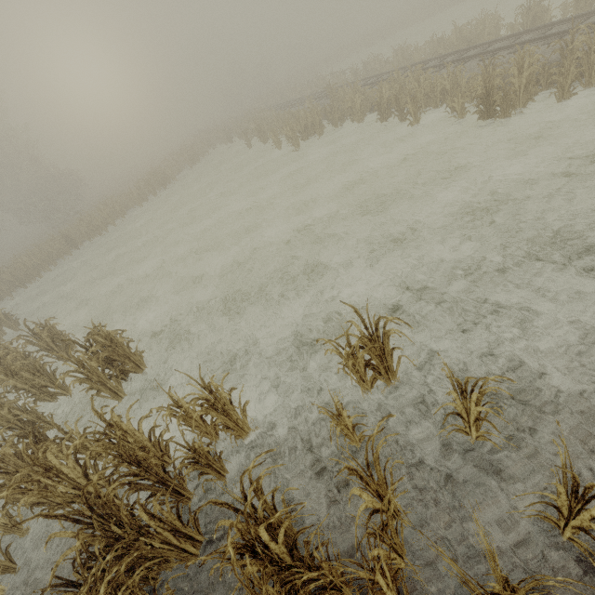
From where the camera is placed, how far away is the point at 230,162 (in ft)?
84.0

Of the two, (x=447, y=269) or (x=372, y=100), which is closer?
(x=447, y=269)

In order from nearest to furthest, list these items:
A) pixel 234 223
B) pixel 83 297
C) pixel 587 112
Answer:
1. pixel 587 112
2. pixel 234 223
3. pixel 83 297

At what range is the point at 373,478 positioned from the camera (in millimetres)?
2895

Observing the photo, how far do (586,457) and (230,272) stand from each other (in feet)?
31.1

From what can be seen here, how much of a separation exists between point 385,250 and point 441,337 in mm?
3204

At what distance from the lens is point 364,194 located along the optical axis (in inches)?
418

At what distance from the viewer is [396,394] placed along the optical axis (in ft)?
15.4

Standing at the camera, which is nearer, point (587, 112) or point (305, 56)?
point (587, 112)

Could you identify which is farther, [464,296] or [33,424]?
[33,424]

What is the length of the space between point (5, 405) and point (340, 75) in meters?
31.6

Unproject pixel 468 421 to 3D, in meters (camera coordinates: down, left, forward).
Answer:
(1.48, -2.04, 3.55)

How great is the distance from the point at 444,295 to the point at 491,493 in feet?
11.1

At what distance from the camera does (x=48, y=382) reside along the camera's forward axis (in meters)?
8.18

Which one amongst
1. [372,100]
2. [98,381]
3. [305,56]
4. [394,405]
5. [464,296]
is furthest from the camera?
[305,56]

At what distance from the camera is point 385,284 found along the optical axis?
6.71m

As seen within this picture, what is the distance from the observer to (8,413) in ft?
23.4

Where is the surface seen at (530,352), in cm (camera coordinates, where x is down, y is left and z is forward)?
(80, -338, 432)

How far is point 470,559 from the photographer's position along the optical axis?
3051mm

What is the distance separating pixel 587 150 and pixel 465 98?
5038mm

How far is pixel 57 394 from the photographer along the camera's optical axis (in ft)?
27.2
